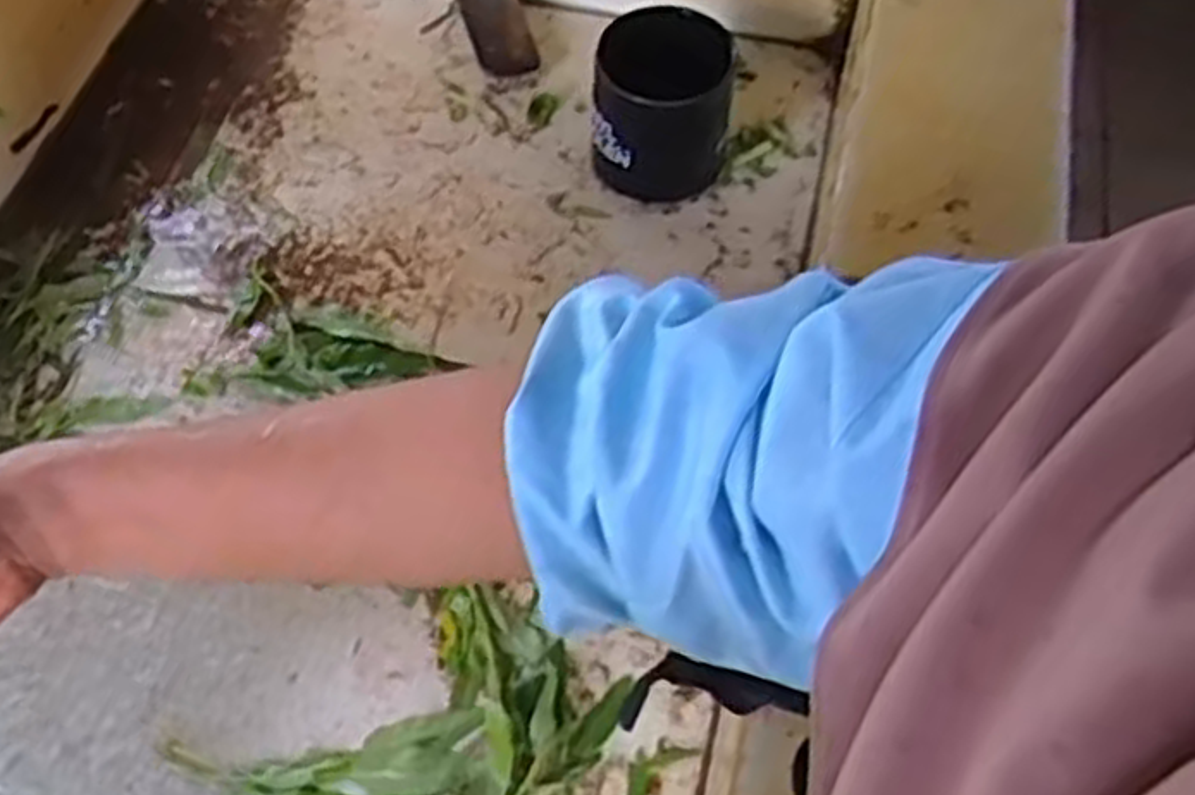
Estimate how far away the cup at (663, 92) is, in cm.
73.7
